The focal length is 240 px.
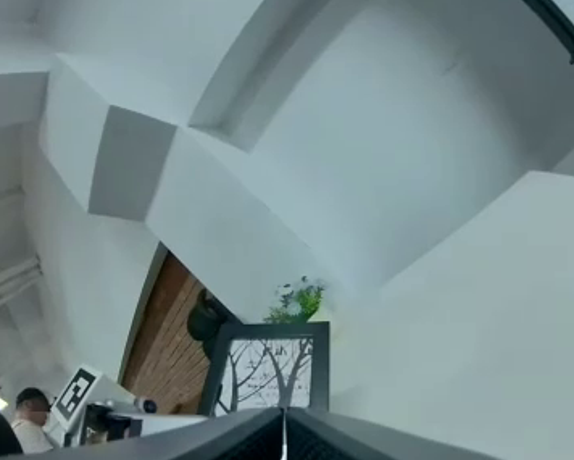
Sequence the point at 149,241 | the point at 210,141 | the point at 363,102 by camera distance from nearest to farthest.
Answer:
the point at 363,102, the point at 210,141, the point at 149,241

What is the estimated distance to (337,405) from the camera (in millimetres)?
302

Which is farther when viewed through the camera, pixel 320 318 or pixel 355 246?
pixel 355 246

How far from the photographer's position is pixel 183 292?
1.219 m

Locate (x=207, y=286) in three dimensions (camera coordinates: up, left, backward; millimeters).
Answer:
(-194, 288, -832)

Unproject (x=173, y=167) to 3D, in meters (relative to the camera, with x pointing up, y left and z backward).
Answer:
(0.206, 0.350, -0.739)

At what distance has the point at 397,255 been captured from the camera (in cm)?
72.8

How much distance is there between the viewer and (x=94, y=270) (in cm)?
130.6

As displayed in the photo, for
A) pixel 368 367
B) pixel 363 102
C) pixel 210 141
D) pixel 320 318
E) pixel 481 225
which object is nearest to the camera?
pixel 368 367

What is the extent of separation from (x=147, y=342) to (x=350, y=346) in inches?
68.90

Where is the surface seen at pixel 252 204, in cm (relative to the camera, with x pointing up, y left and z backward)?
(7.1, 9.3, -66.6)

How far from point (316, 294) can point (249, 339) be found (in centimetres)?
38.1

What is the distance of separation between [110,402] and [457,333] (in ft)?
1.296

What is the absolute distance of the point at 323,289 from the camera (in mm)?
582

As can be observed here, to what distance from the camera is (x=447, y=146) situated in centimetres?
59.7

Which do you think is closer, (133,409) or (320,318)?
(133,409)

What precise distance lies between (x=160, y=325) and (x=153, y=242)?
29.64 inches

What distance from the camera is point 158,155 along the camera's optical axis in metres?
0.728

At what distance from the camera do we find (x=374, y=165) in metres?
0.689

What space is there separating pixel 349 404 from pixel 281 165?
69.5cm

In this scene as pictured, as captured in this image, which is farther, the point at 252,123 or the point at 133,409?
the point at 252,123

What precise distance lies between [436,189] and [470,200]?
4.05 inches

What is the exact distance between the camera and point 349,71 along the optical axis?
0.646m
